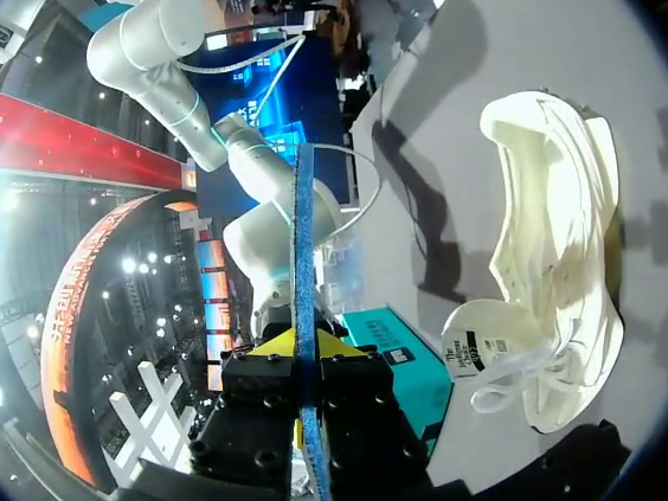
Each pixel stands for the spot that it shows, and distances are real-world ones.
How distant is point (428, 368) from point (120, 315)?
=> Roughly 568.6cm.
Give me the range from the camera to point (428, 368).
=> Approximately 40.0cm.
Depth to point (120, 315), please.
=> Roughly 363.5cm from the viewpoint.
Find the distance between point (133, 309) and the camera.
=> 410.1cm from the camera.
